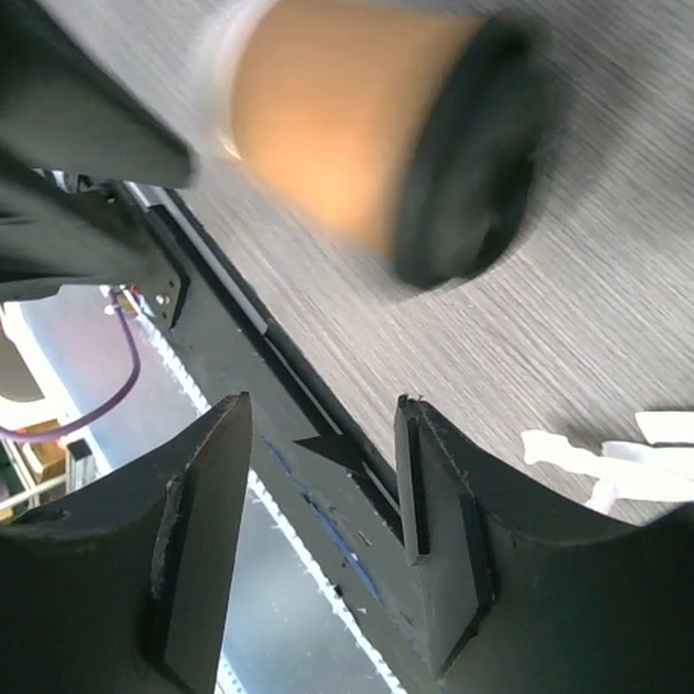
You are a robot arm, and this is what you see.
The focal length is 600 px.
> Lateral offset direction of the black lid at x=462, y=149 relative to the TCP: left or right? Tell me briefly.
Right, I think.
> How far does the hand need to go straight ahead to be even with the black lid at x=462, y=149? Roughly is fine. Tell me briefly.
Still 6 cm.
